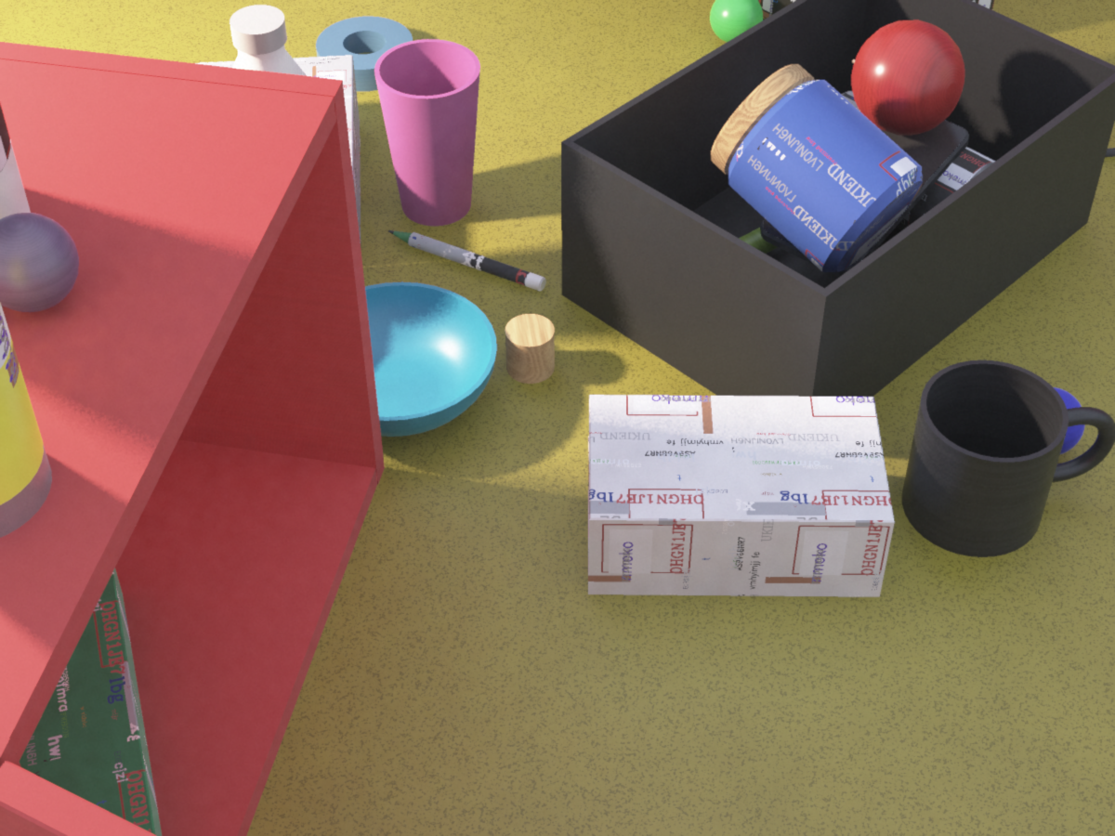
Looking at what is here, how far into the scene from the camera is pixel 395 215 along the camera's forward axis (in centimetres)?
117.6

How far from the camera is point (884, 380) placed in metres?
1.050

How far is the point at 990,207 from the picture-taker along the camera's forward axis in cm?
103.4

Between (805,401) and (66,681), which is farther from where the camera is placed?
(805,401)

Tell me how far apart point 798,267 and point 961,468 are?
0.829 feet

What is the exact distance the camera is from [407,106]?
1.091 m

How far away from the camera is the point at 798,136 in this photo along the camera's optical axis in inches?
39.13

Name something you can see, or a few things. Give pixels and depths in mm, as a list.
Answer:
- pen (472, 259): 1130 mm
- ball (734, 17): 1294 mm

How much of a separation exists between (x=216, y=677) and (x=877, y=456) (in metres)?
0.365

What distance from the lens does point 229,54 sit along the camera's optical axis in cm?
131.6

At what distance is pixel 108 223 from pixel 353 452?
0.272 m

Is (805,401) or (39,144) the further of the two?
(805,401)

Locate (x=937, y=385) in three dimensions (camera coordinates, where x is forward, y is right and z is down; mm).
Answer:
(956, 209, -18)

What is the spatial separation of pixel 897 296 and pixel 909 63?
159mm

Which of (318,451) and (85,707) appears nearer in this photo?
(85,707)

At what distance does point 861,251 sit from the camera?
3.413ft

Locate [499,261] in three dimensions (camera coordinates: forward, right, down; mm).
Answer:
(1142, -38, -103)

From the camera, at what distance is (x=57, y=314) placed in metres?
0.705
